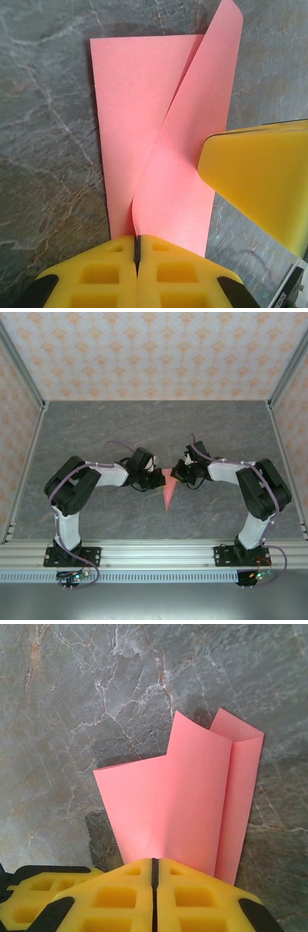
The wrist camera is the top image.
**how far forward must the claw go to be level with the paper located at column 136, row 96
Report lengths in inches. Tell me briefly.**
0.3 inches or so.

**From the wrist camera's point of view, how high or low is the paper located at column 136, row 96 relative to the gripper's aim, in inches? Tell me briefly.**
Roughly 2.1 inches up.

